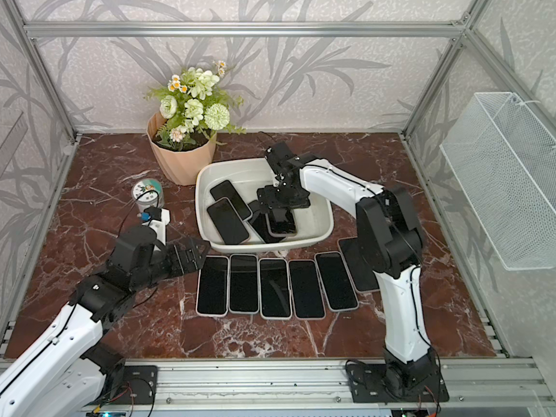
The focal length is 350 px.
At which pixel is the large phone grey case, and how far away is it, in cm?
(334, 276), 89.6 cm
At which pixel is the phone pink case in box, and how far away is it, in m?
(302, 276), 0.896 m
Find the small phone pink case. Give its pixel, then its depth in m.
(287, 230), 0.949 m
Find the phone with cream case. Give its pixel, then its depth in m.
(272, 269), 0.929 m
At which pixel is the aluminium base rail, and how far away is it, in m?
(142, 390), 0.737 m
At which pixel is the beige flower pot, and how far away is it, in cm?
(188, 167), 98.8 cm
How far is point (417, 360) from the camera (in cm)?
64.2
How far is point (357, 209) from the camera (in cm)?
58.3
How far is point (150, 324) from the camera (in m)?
0.834
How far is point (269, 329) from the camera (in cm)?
82.6
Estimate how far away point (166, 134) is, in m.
0.974
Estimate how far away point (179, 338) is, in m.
0.813
